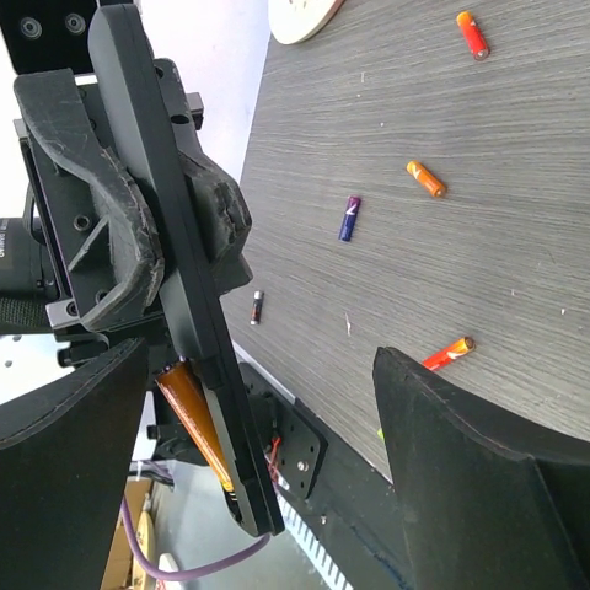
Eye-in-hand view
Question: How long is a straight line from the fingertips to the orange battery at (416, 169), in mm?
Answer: Approximately 289 mm.

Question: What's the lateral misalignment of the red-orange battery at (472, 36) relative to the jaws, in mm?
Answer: 150 mm to the right.

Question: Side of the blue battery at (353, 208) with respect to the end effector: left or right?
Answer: Right.

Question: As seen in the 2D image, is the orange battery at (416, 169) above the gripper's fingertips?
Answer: Yes.

